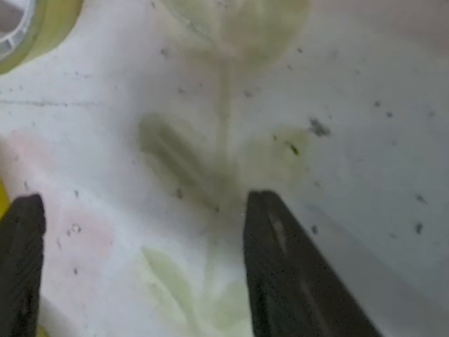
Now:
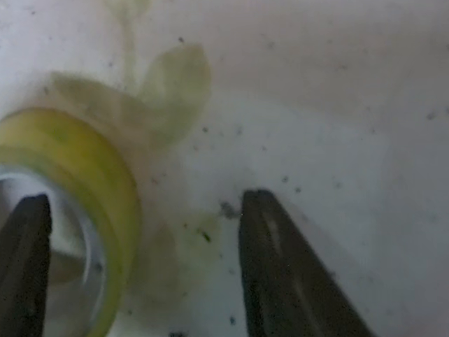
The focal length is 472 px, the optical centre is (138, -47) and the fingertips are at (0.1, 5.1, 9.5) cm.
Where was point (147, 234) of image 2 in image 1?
[238, 142]
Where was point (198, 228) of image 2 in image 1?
[287, 141]
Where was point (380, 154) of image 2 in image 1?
out of view
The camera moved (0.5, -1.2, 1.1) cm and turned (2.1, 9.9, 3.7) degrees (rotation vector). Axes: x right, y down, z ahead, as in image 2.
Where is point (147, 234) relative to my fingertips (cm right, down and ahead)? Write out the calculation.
In image 1: (238, 142)
Lens distortion: small
Without the rotation = (238, 142) rotated by (-2.1, -9.9, -3.7) degrees = (168, 153)
Disparity in y = 153 - 234 = -81 px
Pixels from centre = 153 - (-47) = 200 px
Depth = (focal length · move down - pixels from centre · move ahead) / disparity = (472 · (-1.2) - 200 · 1.1) / (-81) = (-566.4 - 220) / (-81) = -786.4 / (-81) = 9.7 cm
Right of the camera ≈ 0.2 cm
Down from the camera ≈ 5.4 cm
Offset = (right, down, depth) - fingertips = (0.2, 5.4, 9.7) - (0.1, 5.1, 9.5) = (0.1, 0.3, 0.2) cm
Would closing now pinch that exact spot? yes
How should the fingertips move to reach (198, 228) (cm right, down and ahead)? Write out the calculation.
In image 1: (287, 141)
Lens distortion: small
Without the rotation = (287, 141) rotated by (-2.1, -9.9, -3.7) degrees = (215, 146)
Disparity in y = 146 - 228 = -82 px
Pixels from centre = 146 - (-47) = 193 px
Depth = (focal length · move down - pixels from centre · move ahead) / disparity = (472 · (-1.2) - 193 · 1.1) / (-82) = (-566.4 - 212.3) / (-82) = -778.7 / (-82) = 9.5 cm
Right of the camera ≈ 1.2 cm
Down from the camera ≈ 5.2 cm
Offset = (right, down, depth) - fingertips = (1.2, 5.2, 9.5) - (0.1, 5.1, 9.5) = (1.1, 0.1, 0.0) cm
Would closing now pinch that exact spot? yes
